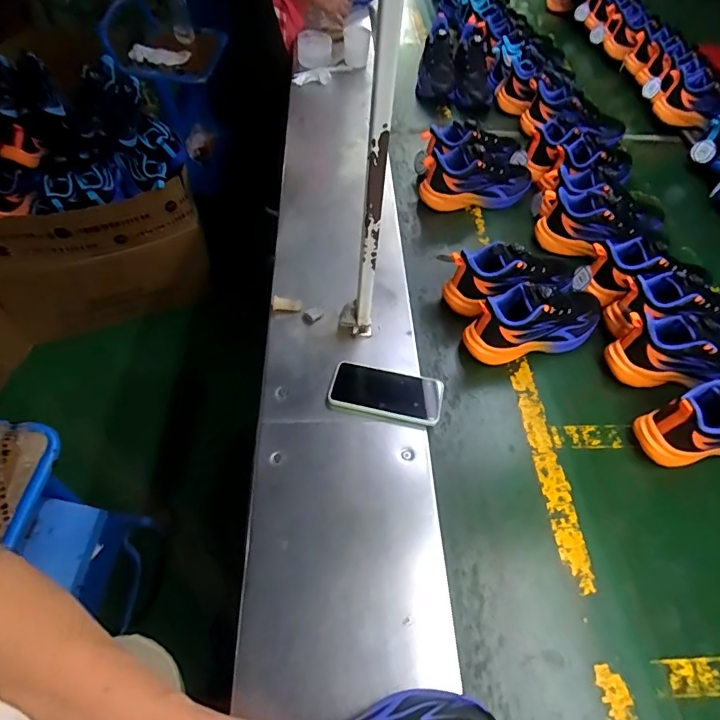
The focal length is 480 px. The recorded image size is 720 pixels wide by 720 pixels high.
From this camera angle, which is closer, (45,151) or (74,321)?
(45,151)

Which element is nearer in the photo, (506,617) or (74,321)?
(506,617)

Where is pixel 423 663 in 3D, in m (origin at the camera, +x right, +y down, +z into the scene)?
(0.068, 0.325, 0.513)

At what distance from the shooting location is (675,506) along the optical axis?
66.0 cm

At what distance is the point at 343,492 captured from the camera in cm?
62.8

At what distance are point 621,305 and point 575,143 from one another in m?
0.437

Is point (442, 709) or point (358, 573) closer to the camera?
point (442, 709)

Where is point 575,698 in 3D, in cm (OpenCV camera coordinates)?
(23.4, 36.9, 52.0)

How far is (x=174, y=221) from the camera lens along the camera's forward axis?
4.607 ft

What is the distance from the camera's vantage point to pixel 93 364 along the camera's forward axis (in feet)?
5.448

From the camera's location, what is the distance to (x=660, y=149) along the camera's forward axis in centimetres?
125.4

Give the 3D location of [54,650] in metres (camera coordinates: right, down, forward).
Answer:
(-0.191, 0.181, 0.299)

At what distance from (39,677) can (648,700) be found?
58.8cm

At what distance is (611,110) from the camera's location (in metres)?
1.463

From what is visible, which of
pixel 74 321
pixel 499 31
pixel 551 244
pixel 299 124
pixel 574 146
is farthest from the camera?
pixel 74 321

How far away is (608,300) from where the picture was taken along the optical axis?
84.6cm

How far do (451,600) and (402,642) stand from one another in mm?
78

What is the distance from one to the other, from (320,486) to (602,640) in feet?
1.235

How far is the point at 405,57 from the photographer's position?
5.008ft

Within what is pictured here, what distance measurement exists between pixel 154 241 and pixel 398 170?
0.773 m

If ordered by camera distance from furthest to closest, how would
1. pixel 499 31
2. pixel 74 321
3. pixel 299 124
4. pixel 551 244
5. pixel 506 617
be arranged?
pixel 74 321
pixel 499 31
pixel 299 124
pixel 551 244
pixel 506 617

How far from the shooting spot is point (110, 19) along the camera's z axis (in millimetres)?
1804

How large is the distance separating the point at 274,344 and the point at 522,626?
51.9 centimetres
